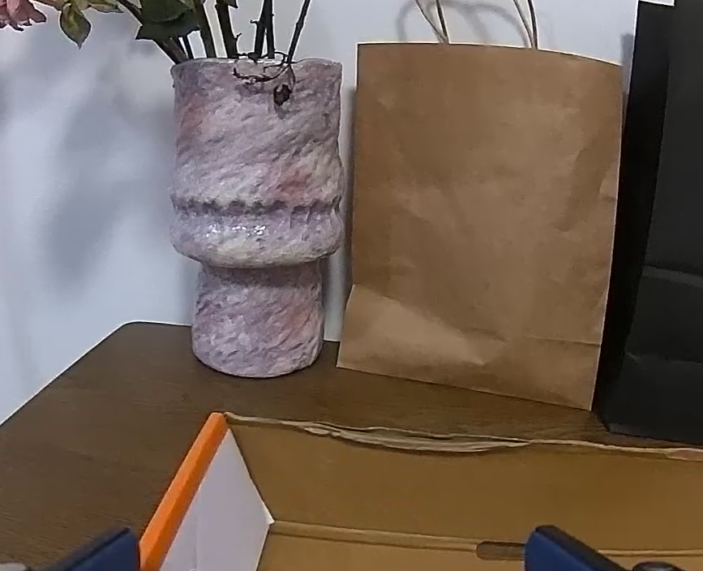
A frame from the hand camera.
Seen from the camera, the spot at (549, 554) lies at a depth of 119 mm.
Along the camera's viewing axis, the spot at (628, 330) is 407 mm out.
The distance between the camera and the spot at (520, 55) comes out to 423 mm.
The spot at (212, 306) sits 464 mm from the camera.
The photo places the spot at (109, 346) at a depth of 518 mm.
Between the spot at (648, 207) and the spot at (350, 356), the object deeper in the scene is the spot at (350, 356).
